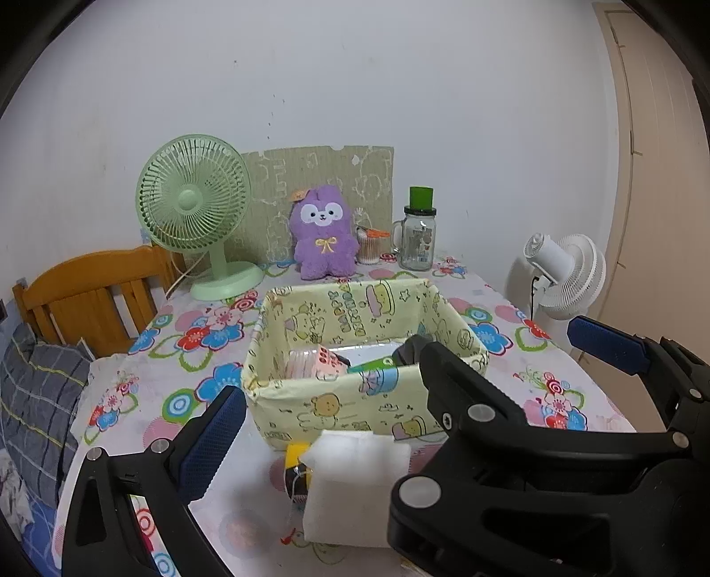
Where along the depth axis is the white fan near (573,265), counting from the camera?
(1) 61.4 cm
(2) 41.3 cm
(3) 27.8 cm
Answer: (1)
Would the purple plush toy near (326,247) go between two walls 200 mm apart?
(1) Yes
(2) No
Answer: (1)
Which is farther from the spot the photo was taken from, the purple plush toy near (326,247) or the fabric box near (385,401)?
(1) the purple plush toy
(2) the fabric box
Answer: (1)
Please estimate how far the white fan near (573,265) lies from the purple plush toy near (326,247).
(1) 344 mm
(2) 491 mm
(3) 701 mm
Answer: (3)
